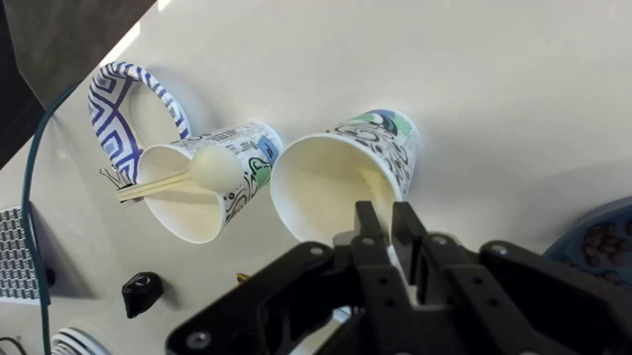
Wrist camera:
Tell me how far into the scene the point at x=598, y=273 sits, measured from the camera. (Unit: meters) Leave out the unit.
0.270
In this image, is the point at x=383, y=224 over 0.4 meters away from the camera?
No.
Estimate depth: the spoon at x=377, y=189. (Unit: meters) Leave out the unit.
0.222
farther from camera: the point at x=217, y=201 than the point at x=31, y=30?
No.
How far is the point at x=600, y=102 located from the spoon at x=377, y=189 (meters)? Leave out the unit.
0.161
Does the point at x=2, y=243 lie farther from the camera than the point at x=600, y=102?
Yes.
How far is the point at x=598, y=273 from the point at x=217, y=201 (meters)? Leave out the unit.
0.292
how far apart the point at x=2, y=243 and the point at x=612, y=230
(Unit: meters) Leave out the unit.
1.050
